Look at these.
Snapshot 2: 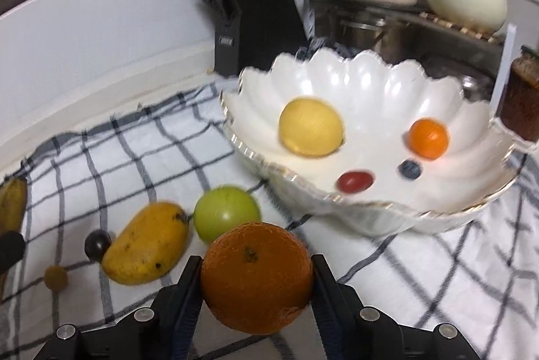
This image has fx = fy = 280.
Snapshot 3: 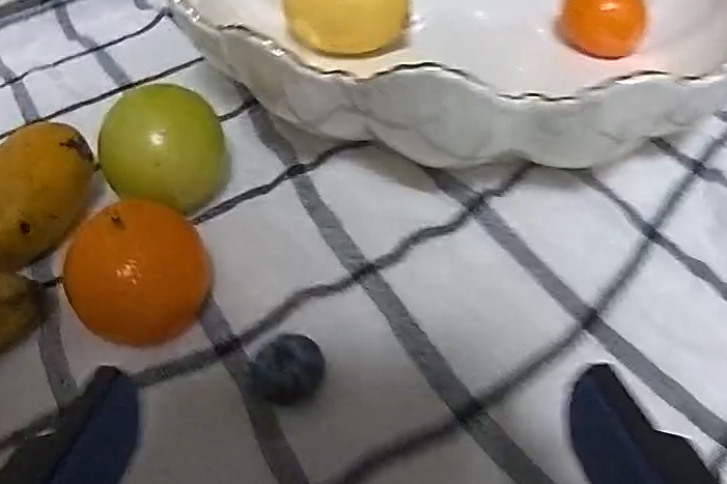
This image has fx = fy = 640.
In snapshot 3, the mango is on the left.
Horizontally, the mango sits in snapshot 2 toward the left.
